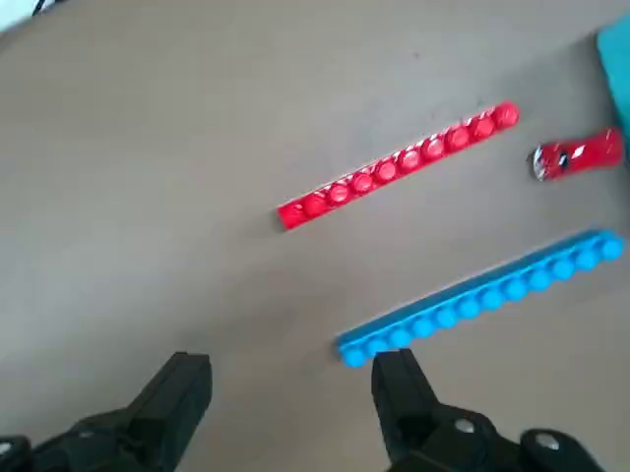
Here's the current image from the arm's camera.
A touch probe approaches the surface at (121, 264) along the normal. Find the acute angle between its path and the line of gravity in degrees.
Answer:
0 degrees
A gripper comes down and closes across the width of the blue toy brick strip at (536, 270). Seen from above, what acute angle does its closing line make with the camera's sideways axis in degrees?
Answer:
62 degrees
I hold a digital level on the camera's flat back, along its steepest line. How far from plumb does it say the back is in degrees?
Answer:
82 degrees
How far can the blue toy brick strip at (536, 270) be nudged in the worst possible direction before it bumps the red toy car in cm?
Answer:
7.6 cm
